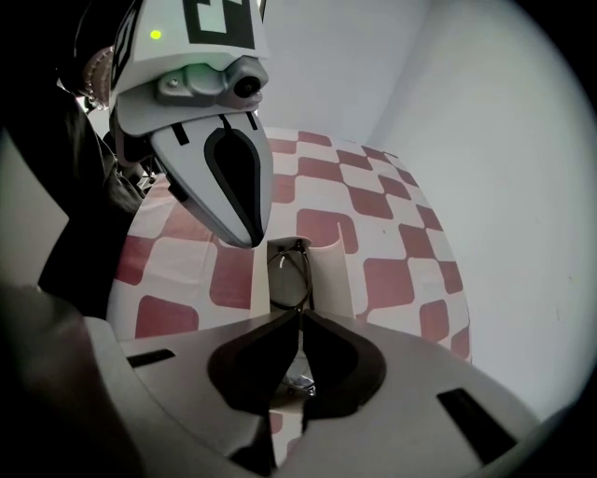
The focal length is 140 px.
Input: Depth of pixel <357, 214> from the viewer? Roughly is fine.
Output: 21 cm
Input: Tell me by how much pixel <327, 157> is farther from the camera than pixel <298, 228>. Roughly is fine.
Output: 10 cm
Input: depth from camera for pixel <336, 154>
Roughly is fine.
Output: 29 cm
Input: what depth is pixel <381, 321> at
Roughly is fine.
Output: 14 cm
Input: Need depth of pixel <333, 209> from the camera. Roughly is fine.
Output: 21 cm
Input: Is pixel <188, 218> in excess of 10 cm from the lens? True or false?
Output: True
